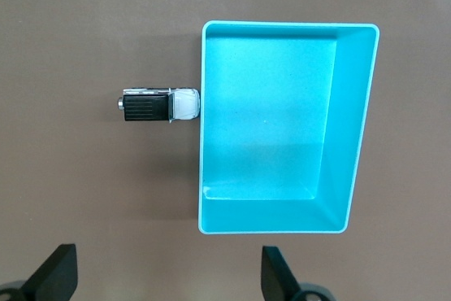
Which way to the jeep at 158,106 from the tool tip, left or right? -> left
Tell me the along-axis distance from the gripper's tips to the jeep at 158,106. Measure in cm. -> 34.2
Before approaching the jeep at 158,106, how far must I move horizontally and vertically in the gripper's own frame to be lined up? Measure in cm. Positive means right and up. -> (-4.1, 7.3)
